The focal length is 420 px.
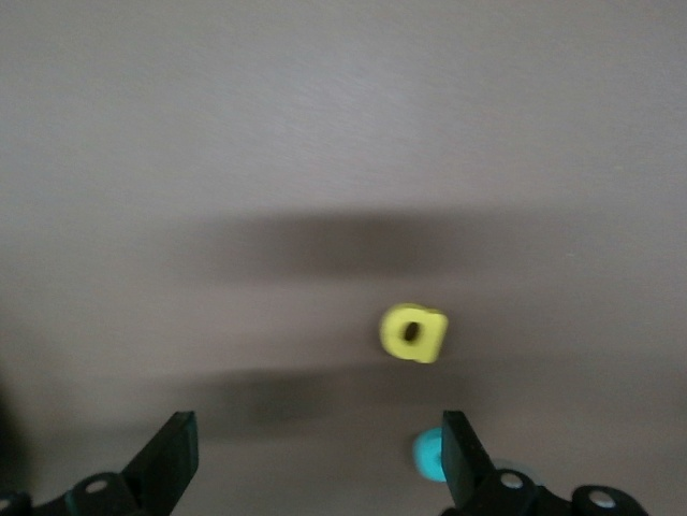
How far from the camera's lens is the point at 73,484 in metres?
0.209

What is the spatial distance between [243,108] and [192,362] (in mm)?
118

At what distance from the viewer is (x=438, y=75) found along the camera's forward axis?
170 millimetres

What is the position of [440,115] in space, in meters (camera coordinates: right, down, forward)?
(0.039, -0.061, 0.173)

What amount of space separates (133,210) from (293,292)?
0.259ft

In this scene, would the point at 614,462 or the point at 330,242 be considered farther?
the point at 614,462

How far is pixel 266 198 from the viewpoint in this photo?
7.12 inches

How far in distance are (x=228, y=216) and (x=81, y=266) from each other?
0.236 ft

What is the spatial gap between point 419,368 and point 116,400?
5.79 inches

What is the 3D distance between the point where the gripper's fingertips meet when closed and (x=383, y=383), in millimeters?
45

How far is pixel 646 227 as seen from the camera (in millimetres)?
183

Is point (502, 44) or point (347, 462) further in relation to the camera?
point (347, 462)

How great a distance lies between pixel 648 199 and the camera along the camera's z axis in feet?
0.592

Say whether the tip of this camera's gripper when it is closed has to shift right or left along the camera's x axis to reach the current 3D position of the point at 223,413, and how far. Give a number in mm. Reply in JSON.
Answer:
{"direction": "left", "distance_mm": 50}

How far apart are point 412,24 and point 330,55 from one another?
35mm

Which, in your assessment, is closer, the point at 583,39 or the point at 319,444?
the point at 583,39

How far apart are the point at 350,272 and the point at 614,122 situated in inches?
5.08

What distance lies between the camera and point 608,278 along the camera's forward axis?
188mm

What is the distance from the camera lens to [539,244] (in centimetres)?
18.5

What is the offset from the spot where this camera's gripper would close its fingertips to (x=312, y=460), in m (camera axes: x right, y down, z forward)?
(-0.007, 0.036, 0.043)

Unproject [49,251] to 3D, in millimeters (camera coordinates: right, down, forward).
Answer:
(-134, -5, 186)

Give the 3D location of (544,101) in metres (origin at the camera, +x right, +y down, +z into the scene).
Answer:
(0.083, -0.067, 0.172)

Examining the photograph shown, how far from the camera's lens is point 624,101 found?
17.2 cm

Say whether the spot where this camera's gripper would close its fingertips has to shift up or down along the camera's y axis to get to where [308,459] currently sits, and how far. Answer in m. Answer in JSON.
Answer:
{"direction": "down", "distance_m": 0.036}

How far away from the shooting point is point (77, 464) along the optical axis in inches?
8.14
